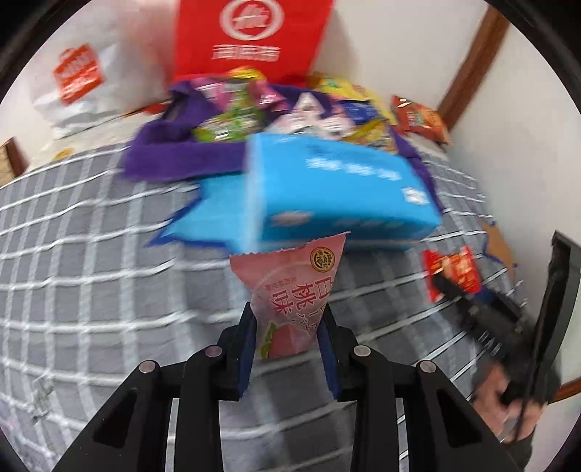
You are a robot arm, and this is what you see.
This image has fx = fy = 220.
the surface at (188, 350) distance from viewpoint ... 0.12 metres.
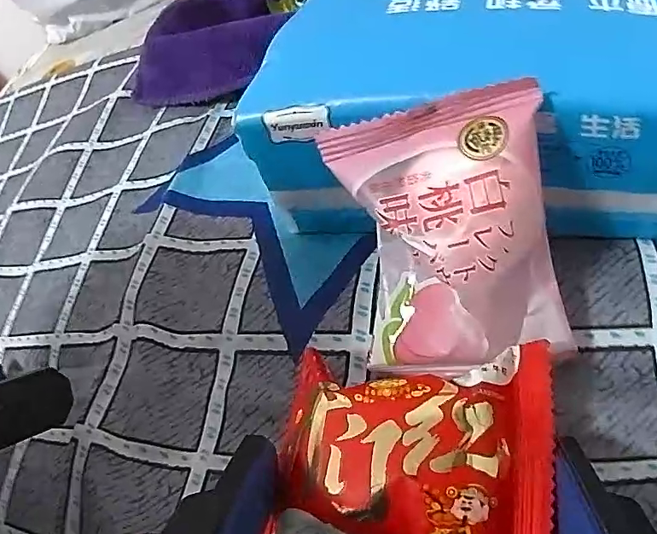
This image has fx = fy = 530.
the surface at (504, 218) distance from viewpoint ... 0.11 metres.
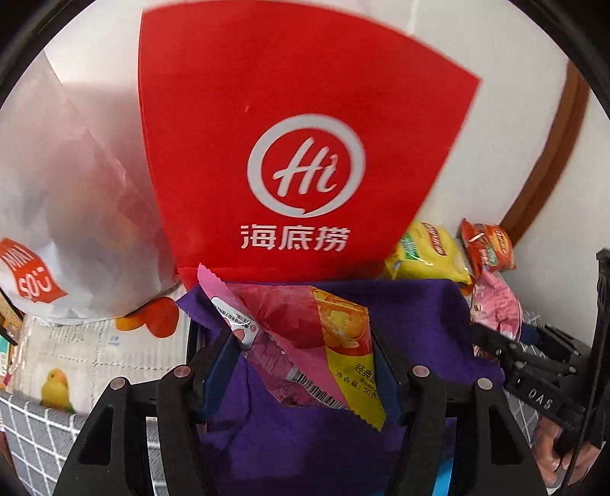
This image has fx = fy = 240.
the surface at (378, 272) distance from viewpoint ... 0.26 metres.
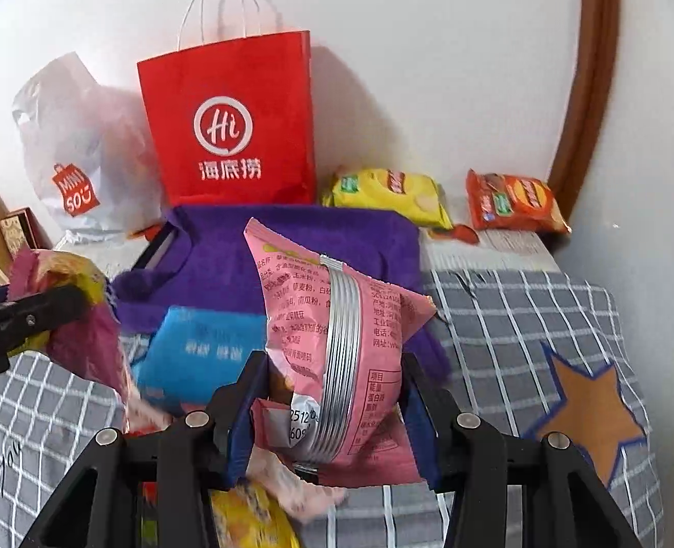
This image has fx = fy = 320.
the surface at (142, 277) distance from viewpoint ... 0.34 metres.
